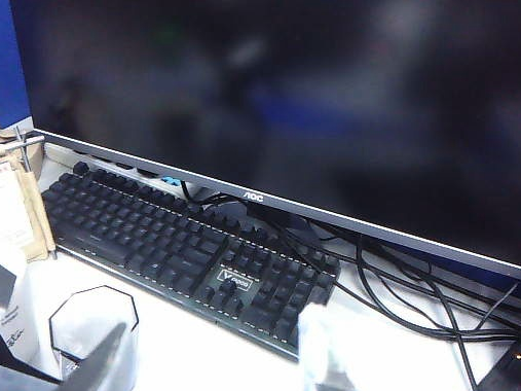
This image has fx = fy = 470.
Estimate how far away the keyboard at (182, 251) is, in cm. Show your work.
Real span ≈ 13.5 cm
Edges: (162, 296), (203, 207)
Span in the image = √((203 - 162)² + (296 - 207)²) = 98 px
Distance = focal length × real span / span in the image = 470 × 13.5 / 98 = 64.7 cm
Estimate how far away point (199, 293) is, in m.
0.56
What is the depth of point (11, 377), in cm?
36.9
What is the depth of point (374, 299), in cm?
59.9
